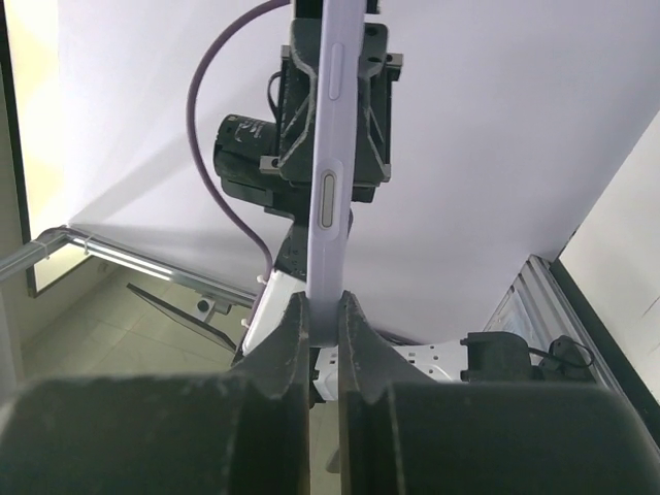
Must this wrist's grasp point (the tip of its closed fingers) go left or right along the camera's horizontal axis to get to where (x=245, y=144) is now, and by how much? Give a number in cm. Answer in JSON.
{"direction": "left", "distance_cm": 6.5}

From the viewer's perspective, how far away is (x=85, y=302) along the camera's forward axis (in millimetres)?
3274

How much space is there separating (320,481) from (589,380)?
2461 mm

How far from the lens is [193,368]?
9.780 ft

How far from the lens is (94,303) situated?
328.5cm

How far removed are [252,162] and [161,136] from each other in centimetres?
51.5

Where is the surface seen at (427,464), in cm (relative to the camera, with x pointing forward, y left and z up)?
(3.0, -0.7, -1.6)

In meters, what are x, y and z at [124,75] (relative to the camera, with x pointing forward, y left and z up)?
(0.701, 0.364, 0.311)

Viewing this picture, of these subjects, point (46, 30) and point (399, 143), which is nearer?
point (399, 143)

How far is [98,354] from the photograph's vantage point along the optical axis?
2.928 m

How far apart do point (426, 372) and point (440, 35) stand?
1.578ft

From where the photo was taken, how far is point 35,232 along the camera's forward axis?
2319mm

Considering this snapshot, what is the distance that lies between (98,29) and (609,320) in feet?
2.899

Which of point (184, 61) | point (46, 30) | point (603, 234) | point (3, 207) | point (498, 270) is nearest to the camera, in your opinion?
point (603, 234)

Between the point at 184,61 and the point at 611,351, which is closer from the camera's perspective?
the point at 611,351

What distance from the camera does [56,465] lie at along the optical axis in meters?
0.030

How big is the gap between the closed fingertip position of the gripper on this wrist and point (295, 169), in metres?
0.096

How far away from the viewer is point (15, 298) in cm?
252.8

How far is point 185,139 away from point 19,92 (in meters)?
1.759

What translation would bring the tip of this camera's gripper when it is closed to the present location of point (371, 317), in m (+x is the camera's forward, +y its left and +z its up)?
(0.716, -0.089, -0.121)

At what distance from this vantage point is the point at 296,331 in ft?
0.336

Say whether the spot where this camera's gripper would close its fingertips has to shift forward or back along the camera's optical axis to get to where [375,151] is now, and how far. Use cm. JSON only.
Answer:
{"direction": "forward", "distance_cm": 6.3}

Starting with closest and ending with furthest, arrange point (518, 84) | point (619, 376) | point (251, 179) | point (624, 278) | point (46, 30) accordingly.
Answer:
point (251, 179) < point (619, 376) < point (624, 278) < point (518, 84) < point (46, 30)

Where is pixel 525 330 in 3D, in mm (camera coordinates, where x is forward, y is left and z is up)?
(665, -323, -130)

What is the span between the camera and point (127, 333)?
10.233ft

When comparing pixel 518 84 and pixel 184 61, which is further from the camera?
pixel 184 61

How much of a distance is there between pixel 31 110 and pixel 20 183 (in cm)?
40.9
